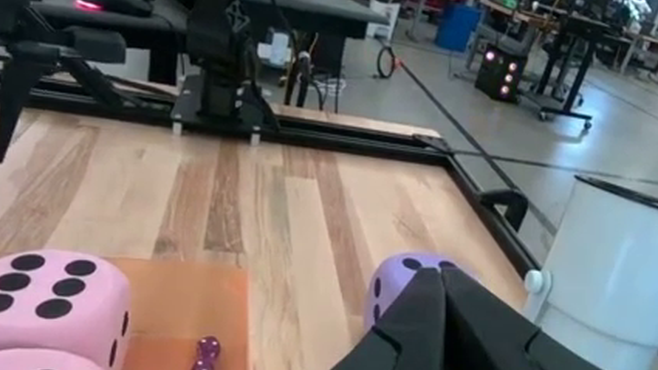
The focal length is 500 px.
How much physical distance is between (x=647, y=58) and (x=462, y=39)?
217.5 cm

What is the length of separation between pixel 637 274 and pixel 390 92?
4.01m

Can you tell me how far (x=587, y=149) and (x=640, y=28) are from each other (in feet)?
7.38

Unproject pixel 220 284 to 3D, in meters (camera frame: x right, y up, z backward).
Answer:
(-0.079, -0.074, -0.384)

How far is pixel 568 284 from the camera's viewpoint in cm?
34.2

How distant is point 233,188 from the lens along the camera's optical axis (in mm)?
632

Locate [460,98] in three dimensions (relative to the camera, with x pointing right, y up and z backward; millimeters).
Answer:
(1220, 799, -4548)

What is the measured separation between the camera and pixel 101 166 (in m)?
0.61

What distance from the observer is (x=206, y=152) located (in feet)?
2.31

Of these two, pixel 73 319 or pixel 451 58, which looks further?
pixel 451 58

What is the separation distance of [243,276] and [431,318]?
12.54 inches

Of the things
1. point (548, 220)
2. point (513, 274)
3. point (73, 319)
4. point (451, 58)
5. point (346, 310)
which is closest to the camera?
point (73, 319)

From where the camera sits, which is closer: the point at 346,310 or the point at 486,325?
the point at 486,325

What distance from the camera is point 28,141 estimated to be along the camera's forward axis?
634 millimetres

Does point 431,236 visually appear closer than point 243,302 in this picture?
No

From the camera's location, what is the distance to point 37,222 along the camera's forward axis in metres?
0.50

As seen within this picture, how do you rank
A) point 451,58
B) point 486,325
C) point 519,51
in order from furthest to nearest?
point 451,58 → point 519,51 → point 486,325

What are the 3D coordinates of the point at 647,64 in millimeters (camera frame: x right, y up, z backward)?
(3658, 1395, -5374)

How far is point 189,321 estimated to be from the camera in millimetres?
396

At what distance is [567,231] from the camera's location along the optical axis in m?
0.35

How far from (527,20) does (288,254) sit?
4.70 metres

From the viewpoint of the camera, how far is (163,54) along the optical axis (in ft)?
3.35

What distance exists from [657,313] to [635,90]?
624.3cm
